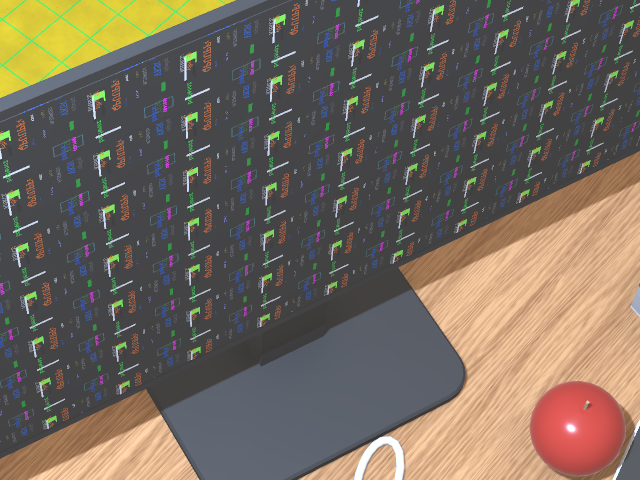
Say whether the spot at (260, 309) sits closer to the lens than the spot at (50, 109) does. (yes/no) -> No
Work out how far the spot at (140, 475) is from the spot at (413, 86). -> Roughly 14.9 inches.
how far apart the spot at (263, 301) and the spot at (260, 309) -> It comes to 0.4 inches.
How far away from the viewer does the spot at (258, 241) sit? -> I'd say 46.7 inches.
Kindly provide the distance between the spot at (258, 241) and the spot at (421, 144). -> 5.0 inches
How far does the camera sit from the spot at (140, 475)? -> 52.1 inches or so.
